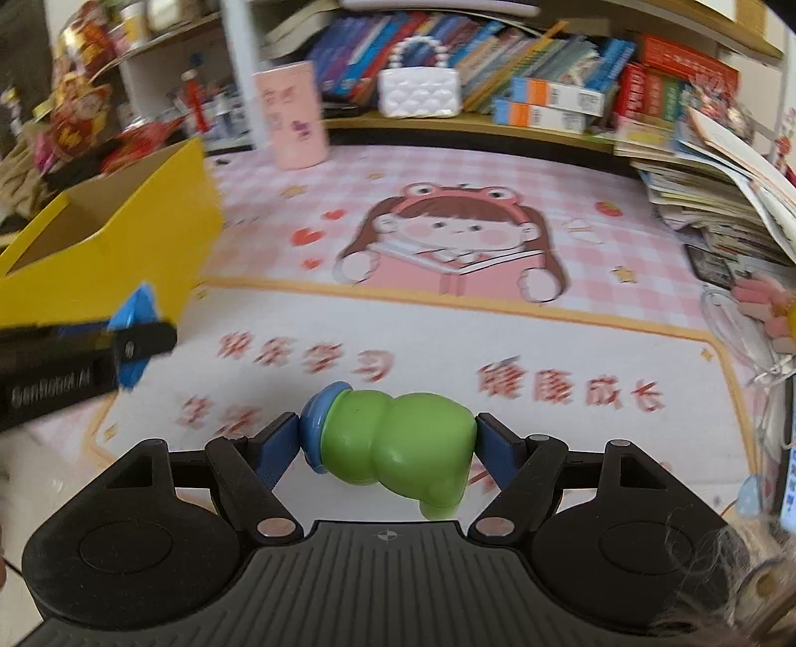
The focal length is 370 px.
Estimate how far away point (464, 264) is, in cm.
31.6
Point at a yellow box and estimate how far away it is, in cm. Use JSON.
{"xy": [150, 221], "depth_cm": 25.3}
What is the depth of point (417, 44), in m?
0.460
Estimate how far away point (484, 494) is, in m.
0.181
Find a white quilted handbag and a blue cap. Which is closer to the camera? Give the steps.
White quilted handbag: at (407, 90), depth ≈ 48.8 cm
Blue cap: at (316, 409), depth ≈ 13.1 cm
Comparison: 13.1 < 48.8
Closer: blue cap
